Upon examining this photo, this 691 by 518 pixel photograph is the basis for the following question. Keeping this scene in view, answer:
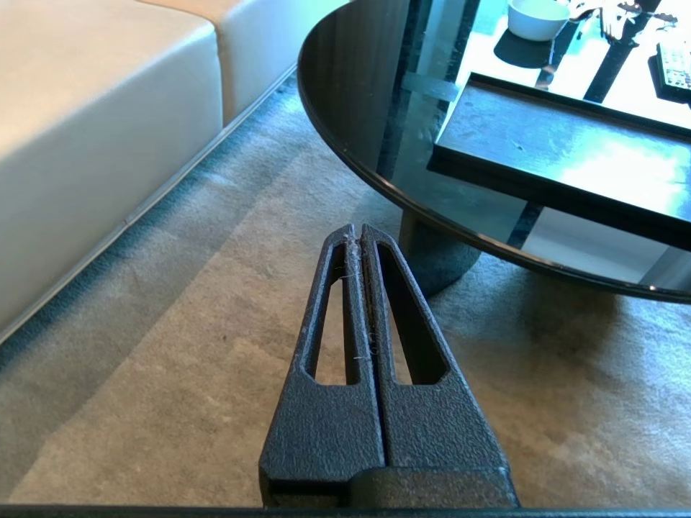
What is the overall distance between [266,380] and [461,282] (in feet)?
1.63

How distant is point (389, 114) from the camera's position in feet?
2.36

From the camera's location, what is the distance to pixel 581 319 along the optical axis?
105.6 centimetres

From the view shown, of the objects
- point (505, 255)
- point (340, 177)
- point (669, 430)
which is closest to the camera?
point (505, 255)

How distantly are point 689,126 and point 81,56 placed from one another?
101.4 centimetres

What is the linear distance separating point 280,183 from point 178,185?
27.3 cm

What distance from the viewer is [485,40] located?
943mm

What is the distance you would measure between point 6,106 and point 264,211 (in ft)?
2.04

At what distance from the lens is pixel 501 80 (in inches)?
31.30

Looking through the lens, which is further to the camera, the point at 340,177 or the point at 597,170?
the point at 340,177

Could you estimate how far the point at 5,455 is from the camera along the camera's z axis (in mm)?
738

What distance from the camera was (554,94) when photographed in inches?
30.65

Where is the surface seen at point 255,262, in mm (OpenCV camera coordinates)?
(-210, 11, 1083)

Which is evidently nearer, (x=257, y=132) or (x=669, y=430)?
(x=669, y=430)

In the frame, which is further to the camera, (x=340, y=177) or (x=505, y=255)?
(x=340, y=177)

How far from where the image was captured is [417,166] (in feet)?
2.10

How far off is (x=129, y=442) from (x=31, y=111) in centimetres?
55.0

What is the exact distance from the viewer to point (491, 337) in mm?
999

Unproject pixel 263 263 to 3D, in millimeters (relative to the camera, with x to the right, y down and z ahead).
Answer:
(-193, 13, 1082)

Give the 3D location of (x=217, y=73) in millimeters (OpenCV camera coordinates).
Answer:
(-295, -423, 1061)

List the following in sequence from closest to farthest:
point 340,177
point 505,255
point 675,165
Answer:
point 505,255 → point 675,165 → point 340,177

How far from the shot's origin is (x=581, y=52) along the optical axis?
3.125 ft

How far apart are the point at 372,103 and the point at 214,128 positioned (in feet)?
1.83
